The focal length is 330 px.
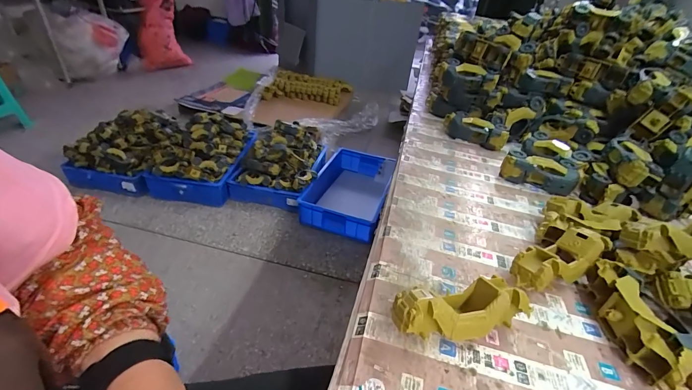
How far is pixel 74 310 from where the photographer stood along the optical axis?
266mm

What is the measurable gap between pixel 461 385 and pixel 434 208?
1.130 ft

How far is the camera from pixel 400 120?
2841 mm

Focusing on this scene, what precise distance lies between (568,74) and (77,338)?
49.84 inches

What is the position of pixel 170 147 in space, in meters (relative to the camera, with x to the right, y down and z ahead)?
(-0.902, -0.246, 1.708)

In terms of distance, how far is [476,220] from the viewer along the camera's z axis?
24.96 inches

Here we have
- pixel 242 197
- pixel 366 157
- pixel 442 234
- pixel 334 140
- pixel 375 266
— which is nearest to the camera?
pixel 375 266

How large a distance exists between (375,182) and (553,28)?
3.768ft

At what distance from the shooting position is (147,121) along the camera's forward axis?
192.1 centimetres

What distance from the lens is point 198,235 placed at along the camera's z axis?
153.8 centimetres

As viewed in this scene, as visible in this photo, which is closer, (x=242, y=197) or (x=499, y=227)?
(x=499, y=227)

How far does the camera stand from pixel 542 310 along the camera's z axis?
0.463 metres

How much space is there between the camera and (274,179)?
170.9 centimetres

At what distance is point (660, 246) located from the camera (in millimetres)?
491

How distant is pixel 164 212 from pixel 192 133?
0.481 metres

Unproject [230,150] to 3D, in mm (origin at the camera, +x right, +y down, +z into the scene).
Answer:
(-671, -261, 1938)

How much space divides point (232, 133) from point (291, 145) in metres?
0.392

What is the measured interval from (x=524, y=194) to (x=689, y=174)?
0.977 ft

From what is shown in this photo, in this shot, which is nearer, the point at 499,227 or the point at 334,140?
the point at 499,227

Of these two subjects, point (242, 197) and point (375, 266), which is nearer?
point (375, 266)

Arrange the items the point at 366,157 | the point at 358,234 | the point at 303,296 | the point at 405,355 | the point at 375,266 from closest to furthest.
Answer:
1. the point at 405,355
2. the point at 375,266
3. the point at 303,296
4. the point at 358,234
5. the point at 366,157

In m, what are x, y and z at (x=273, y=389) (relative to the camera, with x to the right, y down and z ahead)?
(-0.104, 0.279, 0.478)

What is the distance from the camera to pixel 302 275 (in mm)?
1398
